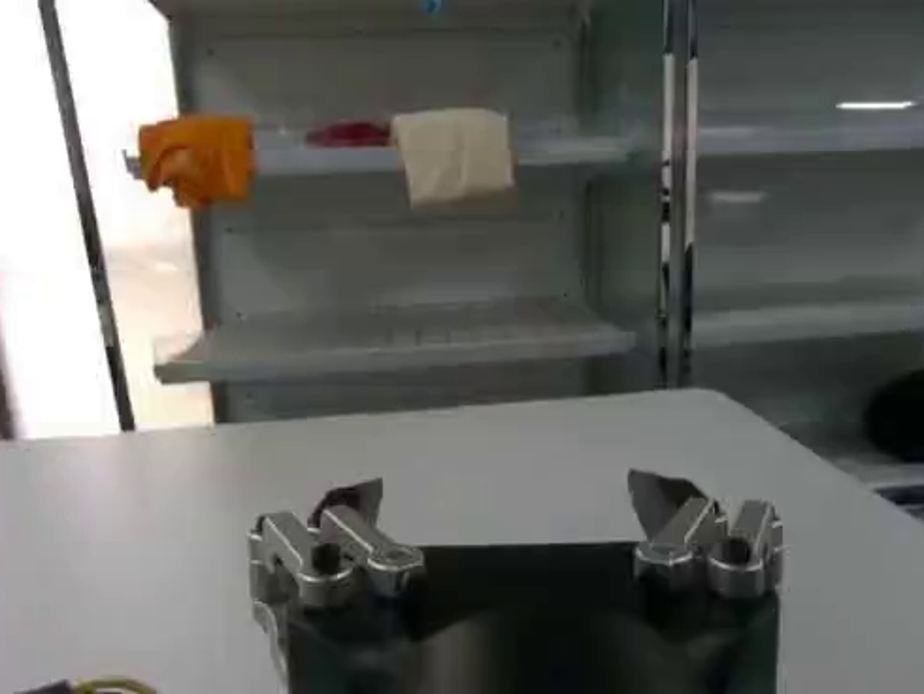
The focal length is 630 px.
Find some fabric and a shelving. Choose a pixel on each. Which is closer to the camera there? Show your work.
Fabric: pixel (197, 148), depth ~ 105.6 cm
Shelving: pixel (281, 346), depth ~ 122.1 cm
Depths: 105.6 < 122.1
Answer: fabric
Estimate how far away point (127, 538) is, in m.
0.41
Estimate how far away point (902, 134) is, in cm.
125.6
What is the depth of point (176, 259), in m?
1.65
